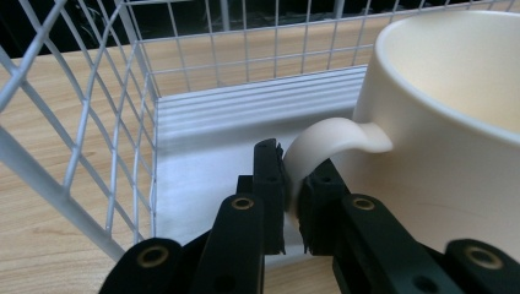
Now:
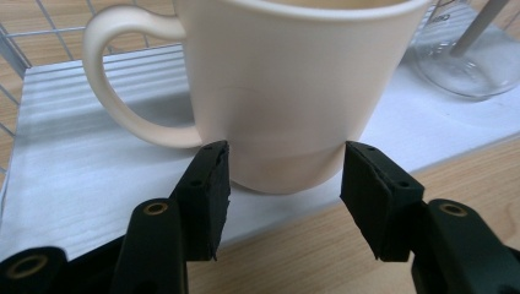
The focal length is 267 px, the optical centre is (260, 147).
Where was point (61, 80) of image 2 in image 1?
[185, 106]
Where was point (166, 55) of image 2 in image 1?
[265, 88]
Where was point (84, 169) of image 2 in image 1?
[211, 177]
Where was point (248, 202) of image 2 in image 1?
hidden
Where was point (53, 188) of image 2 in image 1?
[189, 190]
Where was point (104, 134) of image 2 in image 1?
[223, 150]
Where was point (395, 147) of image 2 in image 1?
hidden
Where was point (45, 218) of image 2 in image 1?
[187, 213]
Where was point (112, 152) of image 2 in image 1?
[231, 164]
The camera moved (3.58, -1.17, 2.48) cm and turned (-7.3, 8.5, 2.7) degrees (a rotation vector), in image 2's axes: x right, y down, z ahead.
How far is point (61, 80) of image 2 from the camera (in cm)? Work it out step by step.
Match in image 1: (185, 106)
Lens distortion: small
Without the rotation = (185, 106) rotated by (7.3, -8.5, -2.7) degrees = (134, 72)
Disparity in x = 134 - 61 = 73 px
Pixels from centre = 134 - 260 = -126 px
Depth = (focal length · move right - pixels from centre · move ahead) / disparity = (267 · 3.58 - (-126) · 2.48) / 73 = (955.86 - (-312.48)) / 73 = 1268.34 / 73 = 17.4 cm
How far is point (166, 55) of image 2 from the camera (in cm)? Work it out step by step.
Match in image 1: (265, 88)
Lens distortion: small
Without the rotation = (265, 88) rotated by (7.3, -8.5, -2.7) degrees = (221, 51)
Disparity in x = 221 - 166 = 55 px
Pixels from centre = 221 - 260 = -39 px
Depth = (focal length · move right - pixels from centre · move ahead) / disparity = (267 · 3.58 - (-39) · 2.48) / 55 = (955.86 - (-96.72)) / 55 = 1052.58 / 55 = 19.1 cm
